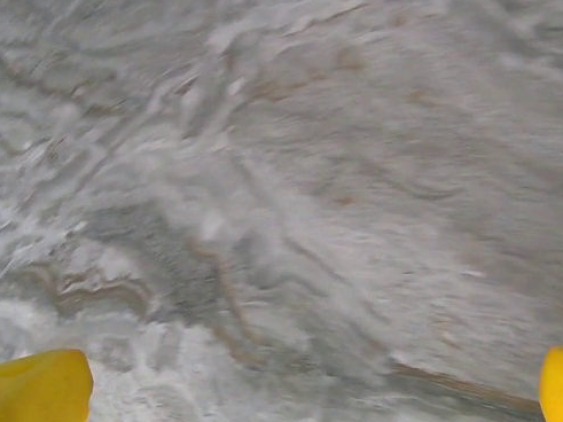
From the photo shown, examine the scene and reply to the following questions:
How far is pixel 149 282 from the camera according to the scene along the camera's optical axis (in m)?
0.225

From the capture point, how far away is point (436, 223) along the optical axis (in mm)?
201

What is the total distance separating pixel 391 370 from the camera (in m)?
0.190

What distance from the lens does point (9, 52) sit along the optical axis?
11.20 inches

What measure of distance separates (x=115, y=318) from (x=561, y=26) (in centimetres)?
26.1

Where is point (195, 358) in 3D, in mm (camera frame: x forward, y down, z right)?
(211, 68, -40)

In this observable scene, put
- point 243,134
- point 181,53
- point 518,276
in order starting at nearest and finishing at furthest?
point 518,276
point 243,134
point 181,53

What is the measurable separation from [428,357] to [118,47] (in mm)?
237

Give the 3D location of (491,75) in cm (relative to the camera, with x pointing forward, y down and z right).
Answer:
(21.2, -6.6, 10.2)

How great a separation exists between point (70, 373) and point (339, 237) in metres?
0.139

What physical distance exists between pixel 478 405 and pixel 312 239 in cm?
9.9

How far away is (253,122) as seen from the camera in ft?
0.769

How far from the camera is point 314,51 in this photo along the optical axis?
0.237m

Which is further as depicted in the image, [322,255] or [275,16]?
[275,16]

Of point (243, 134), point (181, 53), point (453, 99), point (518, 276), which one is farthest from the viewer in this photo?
point (181, 53)

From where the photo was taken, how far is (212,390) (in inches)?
8.09

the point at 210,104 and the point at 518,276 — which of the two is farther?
the point at 210,104

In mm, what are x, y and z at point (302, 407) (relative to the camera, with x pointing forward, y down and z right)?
(195, 85, 9)

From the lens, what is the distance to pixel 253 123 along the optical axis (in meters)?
0.234

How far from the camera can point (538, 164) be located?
7.76 inches

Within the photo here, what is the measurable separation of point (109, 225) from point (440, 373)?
6.92 inches

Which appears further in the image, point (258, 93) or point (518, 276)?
point (258, 93)

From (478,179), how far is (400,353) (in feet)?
0.282
